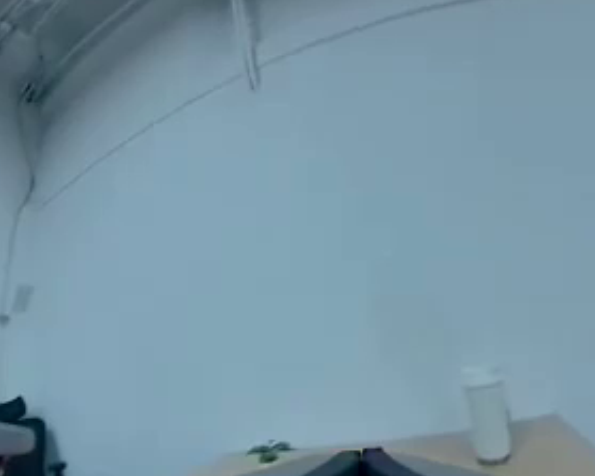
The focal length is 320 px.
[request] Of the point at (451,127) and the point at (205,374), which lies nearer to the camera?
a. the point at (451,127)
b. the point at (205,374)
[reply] a
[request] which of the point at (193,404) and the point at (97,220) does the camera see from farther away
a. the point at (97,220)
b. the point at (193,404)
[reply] a
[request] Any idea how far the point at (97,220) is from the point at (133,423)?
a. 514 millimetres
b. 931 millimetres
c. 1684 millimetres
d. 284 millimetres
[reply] b
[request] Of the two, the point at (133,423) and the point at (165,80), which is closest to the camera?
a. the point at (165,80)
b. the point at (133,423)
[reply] b
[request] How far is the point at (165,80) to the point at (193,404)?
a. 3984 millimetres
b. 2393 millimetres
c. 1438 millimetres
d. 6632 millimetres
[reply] c
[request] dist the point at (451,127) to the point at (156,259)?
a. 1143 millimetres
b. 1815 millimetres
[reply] a
